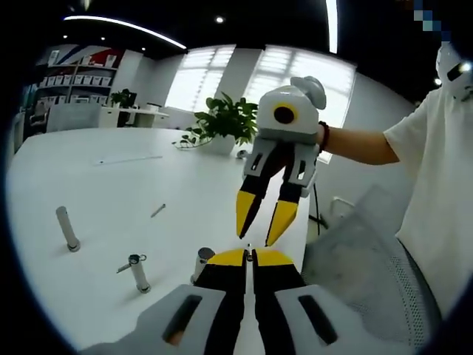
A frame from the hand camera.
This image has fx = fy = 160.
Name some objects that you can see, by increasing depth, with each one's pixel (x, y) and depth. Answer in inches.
1. metal cylinder: [143, 285], 4.7 in
2. metal cylinder: [205, 254], 6.0 in
3. green potted plant: [226, 123], 31.8 in
4. black computer monitor: [130, 101], 94.7 in

